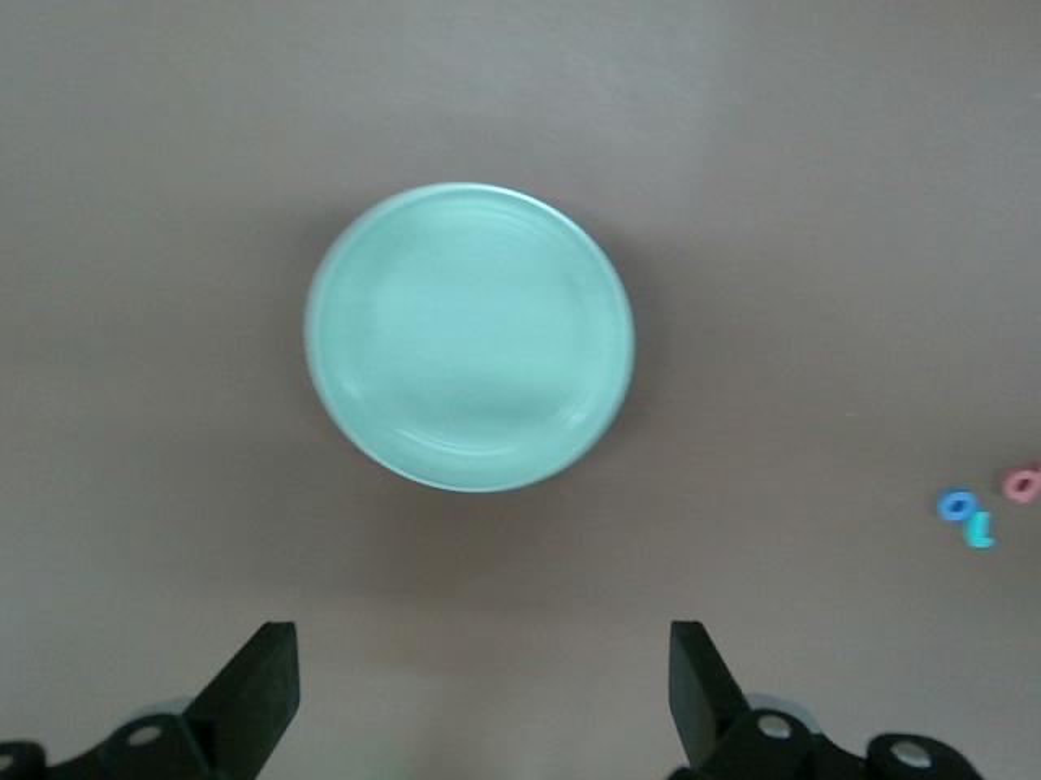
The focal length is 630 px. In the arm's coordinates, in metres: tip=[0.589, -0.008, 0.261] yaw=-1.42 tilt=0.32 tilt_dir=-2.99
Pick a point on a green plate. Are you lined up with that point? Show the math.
Green plate: at (469, 338)
Going straight down, the gripper lands at: (507, 330)
Offset right in the image: about -0.025 m
Offset up in the image: about -0.004 m
Image right, in the arm's axes = (cos(yaw), sin(yaw)) = (cos(-1.42), sin(-1.42)) = (0.150, -0.989)
Image up, in the arm's axes = (-sin(yaw), cos(yaw)) = (0.989, 0.150)
Move = offset right * image right + offset up * image up = -0.025 * (0.150, -0.989) + (-0.004) * (0.989, 0.150) = (-0.008, 0.024) m
New position = tip + move = (0.589, -0.008) + (-0.008, 0.024) = (0.581, 0.016) m
Length of the move = sqrt((-0.008)^2 + 0.024^2) = 0.025 m
Lined up (within 0.02 m)? 0.025 >= 0.02, so no
